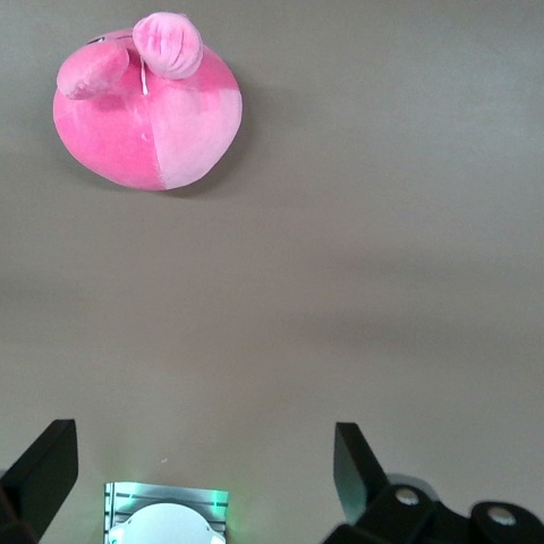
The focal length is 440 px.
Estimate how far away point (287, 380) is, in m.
0.629
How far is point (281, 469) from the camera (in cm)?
67.8
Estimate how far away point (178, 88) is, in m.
0.380
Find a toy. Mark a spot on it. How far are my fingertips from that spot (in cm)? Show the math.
Where the fingertips would meet: at (210, 433), depth ≈ 16.4 cm
Toy: at (147, 102), depth ≈ 37.5 cm
Forward = object depth − fingertip depth = 37.5 − 16.4 = 21.1 cm
Right of the fingertips ≈ -6.8 cm
Down from the fingertips ≈ -20.7 cm
Straight-line distance = √(forward² + right² + down²) = √(21.1² + (-6.8)² + (-20.7)²) = 30.3 cm
